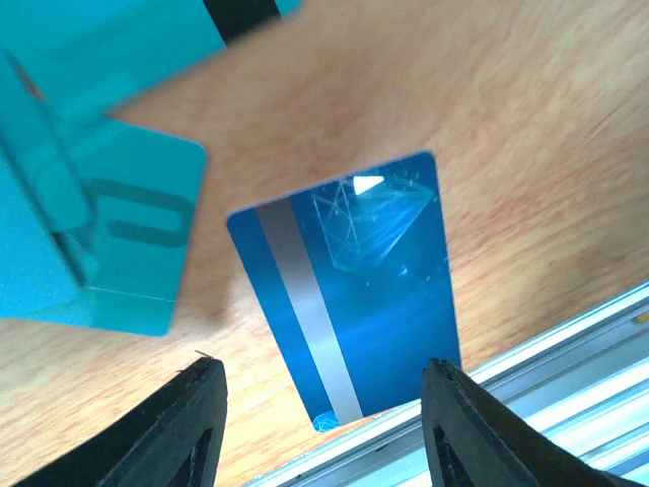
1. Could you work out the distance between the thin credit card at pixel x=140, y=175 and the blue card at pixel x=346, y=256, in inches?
The distance is about 2.1 in.
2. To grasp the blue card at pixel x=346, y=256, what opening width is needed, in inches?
I'd estimate 2.1 in.
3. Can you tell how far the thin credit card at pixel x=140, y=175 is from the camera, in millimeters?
Maybe 86 mm.
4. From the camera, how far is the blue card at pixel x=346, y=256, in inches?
4.2 in, roughly.
